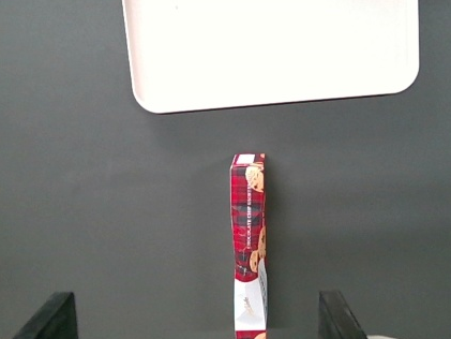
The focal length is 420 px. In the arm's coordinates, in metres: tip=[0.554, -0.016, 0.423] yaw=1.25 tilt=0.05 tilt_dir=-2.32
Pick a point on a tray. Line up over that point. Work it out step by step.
Tray: at (148, 57)
Where the gripper would land: (228, 155)
Offset right in the picture ≈ -0.104 m
Offset up in the picture ≈ 0.130 m
Picture right, in the arm's axes = (cos(yaw), sin(yaw)) = (cos(1.25), sin(1.25)) = (0.315, 0.949)
Picture up, in the arm's axes = (-sin(yaw), cos(yaw)) = (-0.949, 0.315)
Move = offset right × picture right + offset up × picture up = -0.104 × (0.315, 0.949) + 0.130 × (-0.949, 0.315) = (-0.156, -0.058) m
Goal = tip + move = (0.554, -0.016) + (-0.156, -0.058) = (0.398, -0.074) m
Length of the move = √((-0.156)² + (-0.058)²) = 0.166 m
Lined up to begin with (within 0.02 m)? 0.166 ≥ 0.02, so no
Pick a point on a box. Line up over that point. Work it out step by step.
Box: at (251, 244)
Where the gripper would land: (228, 155)
Offset right in the picture ≈ 0.028 m
Offset up in the picture ≈ -0.094 m
Picture right, in the arm's axes = (cos(yaw), sin(yaw)) = (cos(1.25), sin(1.25)) = (0.315, 0.949)
Picture up, in the arm's axes = (-sin(yaw), cos(yaw)) = (-0.949, 0.315)
Move = offset right × picture right + offset up × picture up = 0.028 × (0.315, 0.949) + (-0.094) × (-0.949, 0.315) = (0.098, -0.003) m
Goal = tip + move = (0.554, -0.016) + (0.098, -0.003) = (0.652, -0.019) m
Length of the move = √(0.098² + (-0.003)²) = 0.098 m
Lined up to begin with (within 0.02 m)? 0.098 ≥ 0.02, so no
